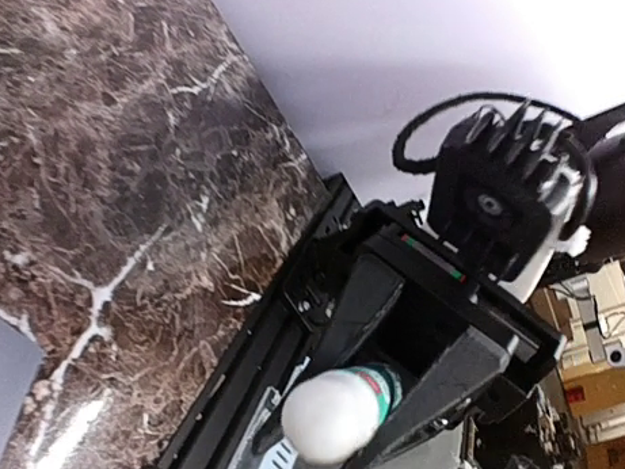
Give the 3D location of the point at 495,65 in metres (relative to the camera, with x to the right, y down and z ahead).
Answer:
(0.257, -0.240, 0.595)

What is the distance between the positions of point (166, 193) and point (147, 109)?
0.087 metres

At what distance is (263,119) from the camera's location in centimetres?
59.9

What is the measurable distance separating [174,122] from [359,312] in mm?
354

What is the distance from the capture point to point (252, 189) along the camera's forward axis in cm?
52.3

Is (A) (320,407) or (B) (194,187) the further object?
(B) (194,187)

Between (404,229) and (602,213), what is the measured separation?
92mm

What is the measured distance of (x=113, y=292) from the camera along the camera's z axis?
1.049ft

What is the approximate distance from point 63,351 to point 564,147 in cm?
29.6

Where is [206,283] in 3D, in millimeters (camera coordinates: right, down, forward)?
(-95, 44, 409)

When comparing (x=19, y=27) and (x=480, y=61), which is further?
(x=480, y=61)

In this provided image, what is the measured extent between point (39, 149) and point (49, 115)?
33mm

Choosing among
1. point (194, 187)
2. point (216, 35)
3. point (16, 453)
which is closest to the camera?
point (16, 453)

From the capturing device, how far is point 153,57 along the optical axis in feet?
1.467

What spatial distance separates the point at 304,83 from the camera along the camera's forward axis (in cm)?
69.3

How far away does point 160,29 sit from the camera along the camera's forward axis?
47.1 cm

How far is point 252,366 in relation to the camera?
418 mm

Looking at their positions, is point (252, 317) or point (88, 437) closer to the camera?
point (88, 437)

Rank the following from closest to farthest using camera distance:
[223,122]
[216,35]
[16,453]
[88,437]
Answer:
[16,453] → [88,437] → [223,122] → [216,35]

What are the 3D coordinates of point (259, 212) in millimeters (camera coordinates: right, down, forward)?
(-59, -25, 517)

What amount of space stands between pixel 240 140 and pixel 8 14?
299mm

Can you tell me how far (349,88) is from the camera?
678 millimetres

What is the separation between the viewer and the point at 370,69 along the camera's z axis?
0.654 metres
